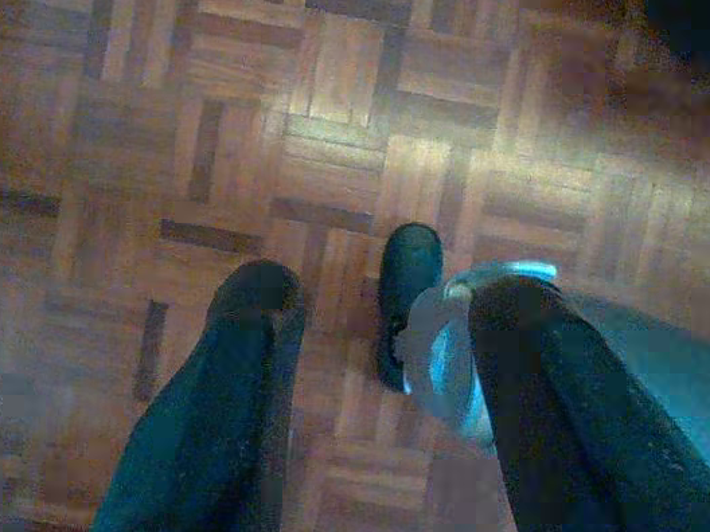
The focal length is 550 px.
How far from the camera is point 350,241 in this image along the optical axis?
63.8cm

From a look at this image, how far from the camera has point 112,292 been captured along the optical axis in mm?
643

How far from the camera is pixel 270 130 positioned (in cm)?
63.3

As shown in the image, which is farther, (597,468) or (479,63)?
(479,63)

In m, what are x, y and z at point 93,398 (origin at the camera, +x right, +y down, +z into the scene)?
(-0.314, 0.160, 0.647)

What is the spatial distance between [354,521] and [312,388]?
173 mm

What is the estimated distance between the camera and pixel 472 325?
108mm

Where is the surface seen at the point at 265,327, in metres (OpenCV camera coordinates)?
(-0.012, 0.008, 0.072)

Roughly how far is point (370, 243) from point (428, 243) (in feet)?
0.22

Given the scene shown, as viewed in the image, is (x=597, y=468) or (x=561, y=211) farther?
(x=561, y=211)

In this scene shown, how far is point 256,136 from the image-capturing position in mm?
635

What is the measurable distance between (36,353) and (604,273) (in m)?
0.69

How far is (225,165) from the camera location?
636mm

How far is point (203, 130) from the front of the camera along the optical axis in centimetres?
63.7

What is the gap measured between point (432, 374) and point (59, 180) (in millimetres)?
547

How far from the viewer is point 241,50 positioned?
0.63m

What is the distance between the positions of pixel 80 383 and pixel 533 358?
26.98 inches

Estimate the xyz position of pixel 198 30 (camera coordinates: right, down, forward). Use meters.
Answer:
(-0.184, -0.277, 0.633)

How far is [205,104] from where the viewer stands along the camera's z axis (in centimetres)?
63.7

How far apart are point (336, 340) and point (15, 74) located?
49.4 centimetres
